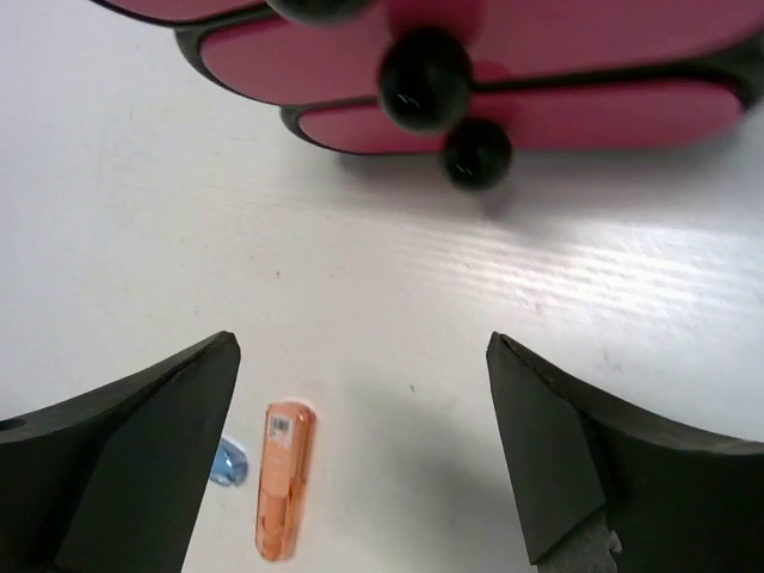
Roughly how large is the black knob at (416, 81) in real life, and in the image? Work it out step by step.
Physical span: about 2.8 cm
Edges: (377, 81), (469, 81)
Apparent span = 469 - 377 = 92 px
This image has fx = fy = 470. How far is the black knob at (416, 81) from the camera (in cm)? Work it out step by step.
Depth = focal length * physical span / apparent span = 470 * 2.8 / 92 = 14.3 cm
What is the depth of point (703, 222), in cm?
18.6
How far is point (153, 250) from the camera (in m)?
0.340
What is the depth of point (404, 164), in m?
0.252
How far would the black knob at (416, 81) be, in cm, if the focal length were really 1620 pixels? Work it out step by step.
Depth = focal length * physical span / apparent span = 1620 * 2.8 / 92 = 49.3 cm
